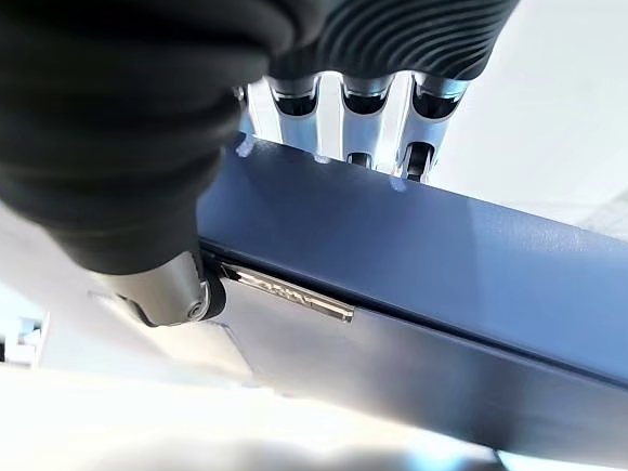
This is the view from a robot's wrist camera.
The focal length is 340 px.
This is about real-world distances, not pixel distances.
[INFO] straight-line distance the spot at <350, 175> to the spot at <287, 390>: 7.0 inches
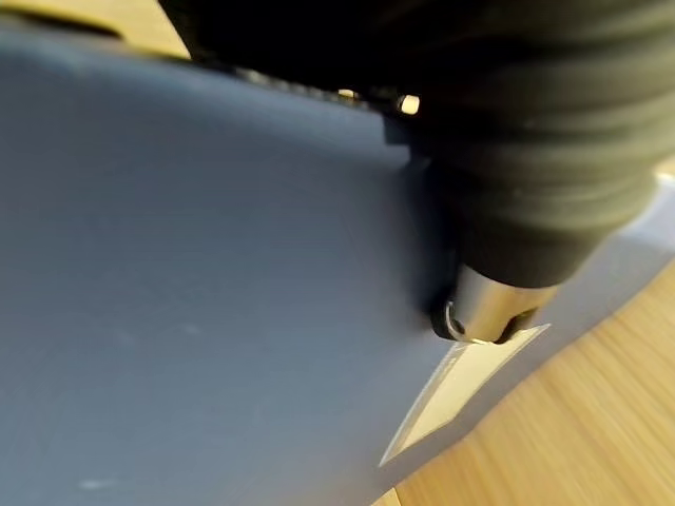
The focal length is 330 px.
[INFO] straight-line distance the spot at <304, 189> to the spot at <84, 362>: 2.4 inches
